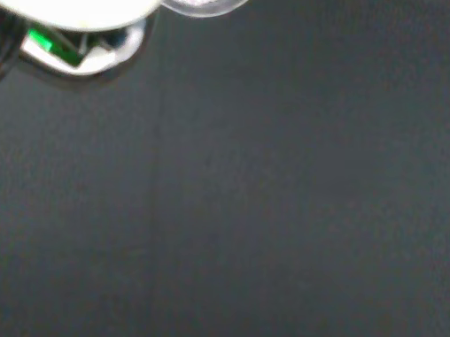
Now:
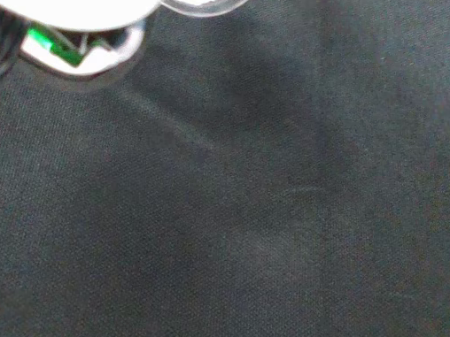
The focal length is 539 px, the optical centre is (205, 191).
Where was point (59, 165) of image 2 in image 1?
[31, 245]
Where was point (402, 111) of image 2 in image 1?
[199, 209]
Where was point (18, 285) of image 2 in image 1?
[15, 299]
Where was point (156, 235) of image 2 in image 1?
[77, 275]
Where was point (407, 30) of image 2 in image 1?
[204, 167]
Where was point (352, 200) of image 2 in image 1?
[171, 254]
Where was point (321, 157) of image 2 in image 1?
[157, 234]
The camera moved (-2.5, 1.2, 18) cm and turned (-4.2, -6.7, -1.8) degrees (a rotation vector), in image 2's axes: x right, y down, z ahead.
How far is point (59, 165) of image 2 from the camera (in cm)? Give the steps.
Same point in image 1: (31, 245)
Lens distortion: small
Without the rotation = (31, 245) rotated by (4.2, 6.7, 1.8) degrees = (98, 200)
Disparity in x = 98 − 59 = 39 px
Pixels from centre = 98 − 205 = -107 px
Depth = (focal length × move right − pixels from centre × move ahead) / disparity = (539 × (-2.5) − (-107) × 18) / 39 = (-1347.5 − (-1926)) / 39 = 578.5 / 39 = 14.8 cm
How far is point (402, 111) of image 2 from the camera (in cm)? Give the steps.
Same point in image 1: (199, 209)
Lens distortion: small
Without the rotation = (199, 209) rotated by (4.2, 6.7, 1.8) degrees = (262, 170)
Disparity in x = 262 − 402 = -140 px
Pixels from centre = 262 − 205 = 57 px
Depth = (focal length × move right − pixels from centre × move ahead) / disparity = (539 × (-2.5) − 57 × 18) / (-140) = (-1347.5 − 1026) / (-140) = -2373.5 / (-140) = 17.0 cm
